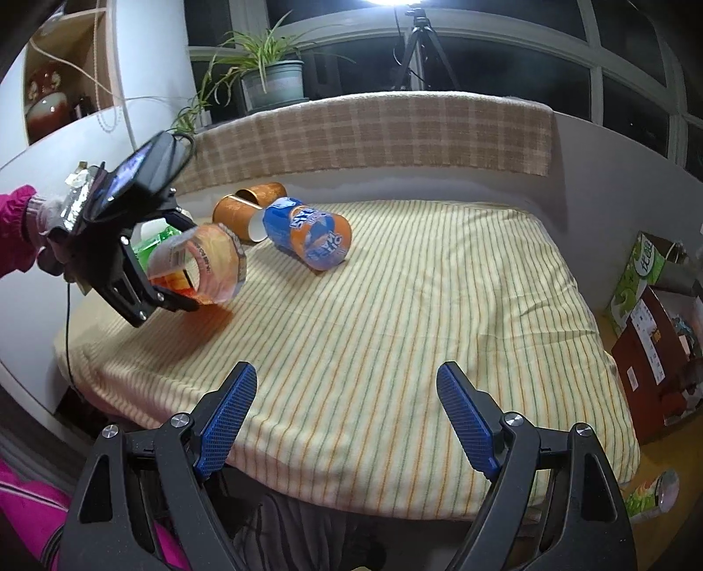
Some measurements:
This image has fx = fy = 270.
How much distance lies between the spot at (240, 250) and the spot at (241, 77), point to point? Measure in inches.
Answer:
roughly 20.2 inches
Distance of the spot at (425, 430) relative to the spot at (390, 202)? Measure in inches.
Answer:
roughly 14.9 inches
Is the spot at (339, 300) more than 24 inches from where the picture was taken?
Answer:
no
